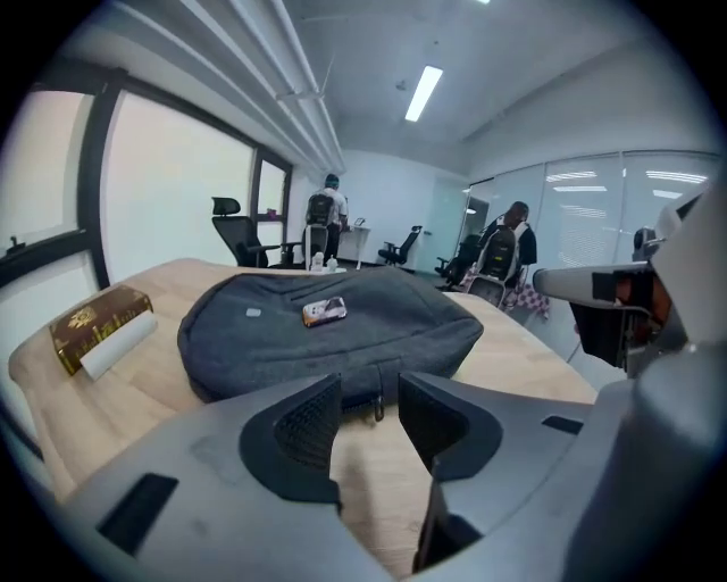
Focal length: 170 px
The spot at pixel (x=404, y=193) sits 318 cm from the camera.
The spot at pixel (x=206, y=280) sits 40 cm from the camera.
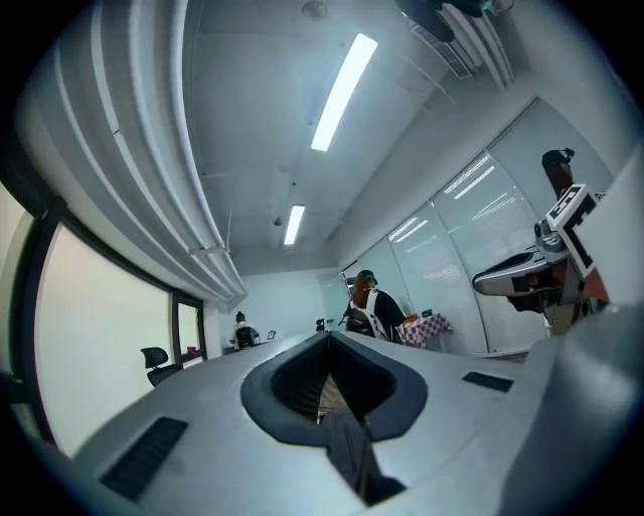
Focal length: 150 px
The spot at pixel (x=312, y=147) sits 138 cm from the camera.
The spot at pixel (x=199, y=358) sits 169 cm from the camera.
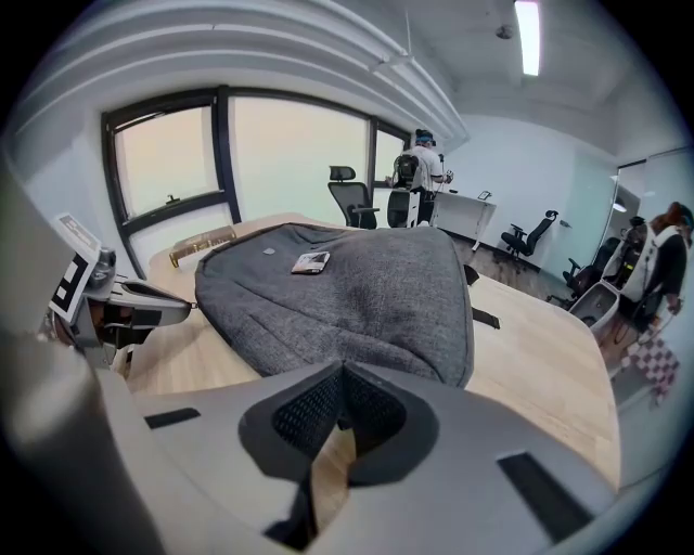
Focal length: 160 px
The spot at pixel (x=369, y=180) sits 191 cm from the camera.
The spot at pixel (x=398, y=339) sits 10 cm from the camera.
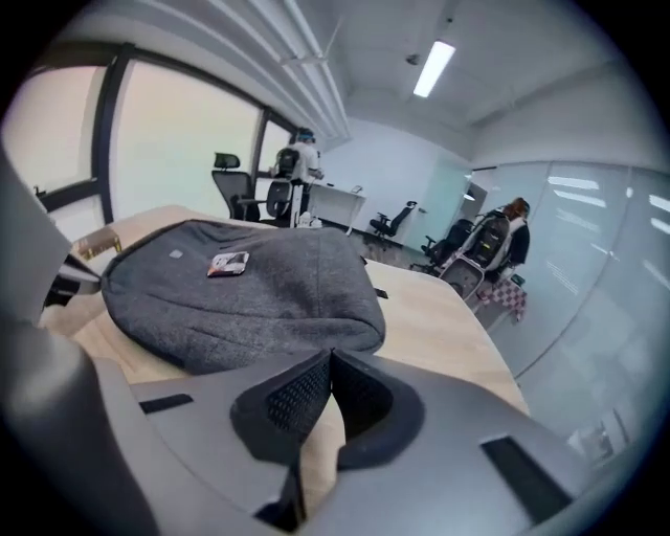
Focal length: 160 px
The spot at pixel (x=248, y=327) sits 14 cm from the camera.
The spot at pixel (x=463, y=193) sits 261 cm from the camera.
